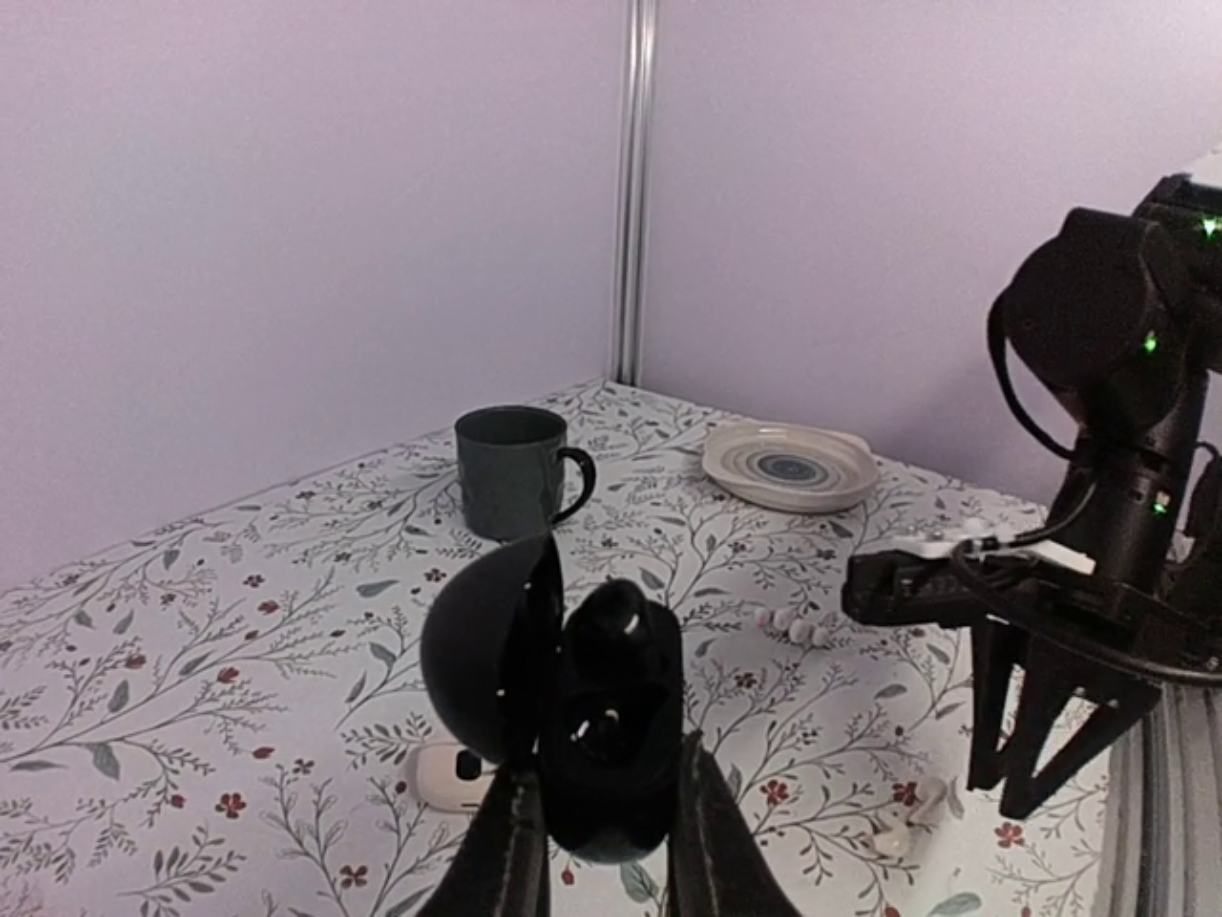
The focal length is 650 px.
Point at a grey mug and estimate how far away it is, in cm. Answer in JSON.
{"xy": [516, 449], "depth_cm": 47.7}
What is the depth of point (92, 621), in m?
0.362
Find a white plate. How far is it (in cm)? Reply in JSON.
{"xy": [795, 469], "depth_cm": 65.8}
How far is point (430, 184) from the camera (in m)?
0.630
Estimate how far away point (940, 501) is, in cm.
61.4
